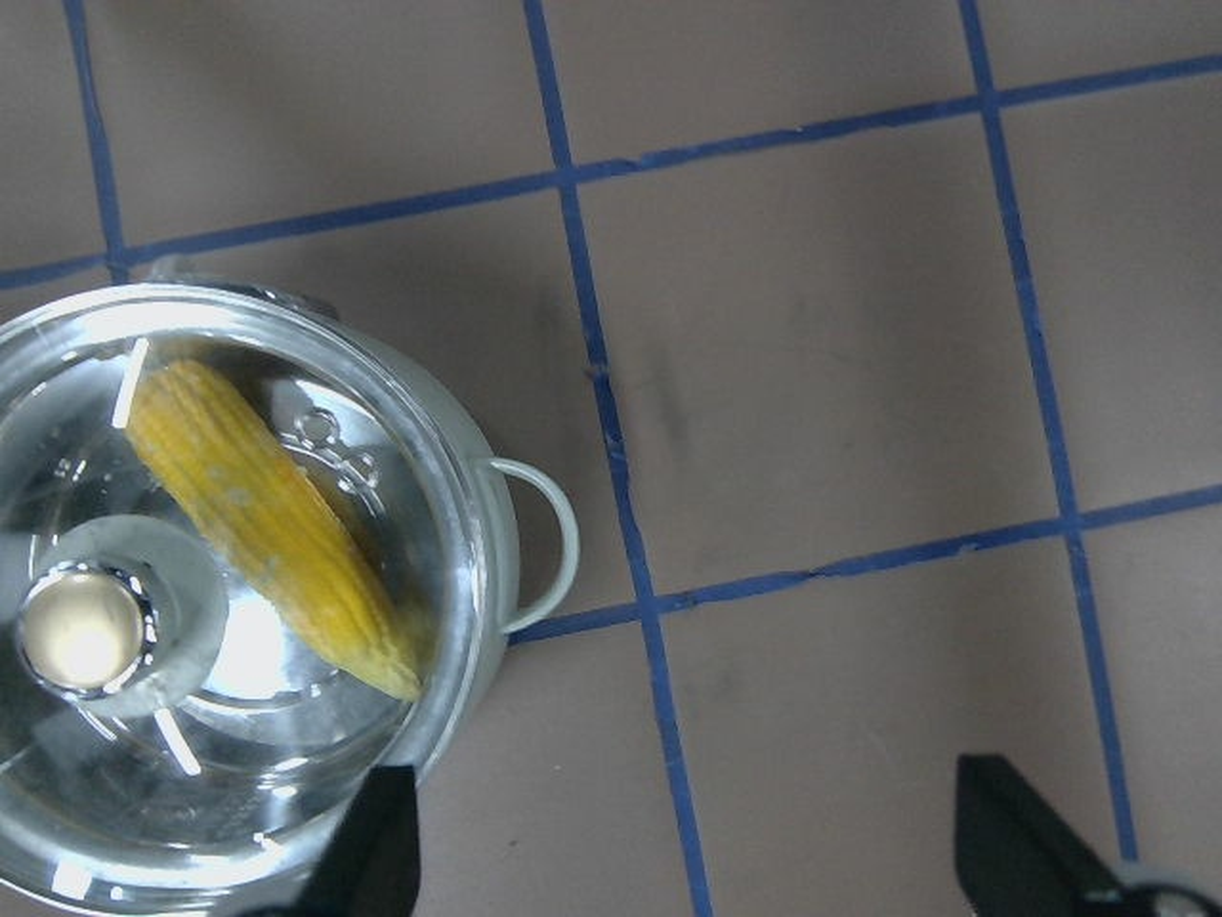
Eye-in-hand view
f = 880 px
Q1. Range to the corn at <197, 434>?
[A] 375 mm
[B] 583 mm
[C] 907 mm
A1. A

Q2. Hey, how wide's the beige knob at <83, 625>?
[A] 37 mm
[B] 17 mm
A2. A

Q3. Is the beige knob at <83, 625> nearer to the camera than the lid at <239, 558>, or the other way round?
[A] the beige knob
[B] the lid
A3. A

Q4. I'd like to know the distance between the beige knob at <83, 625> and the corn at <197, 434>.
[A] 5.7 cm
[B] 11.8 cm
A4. B

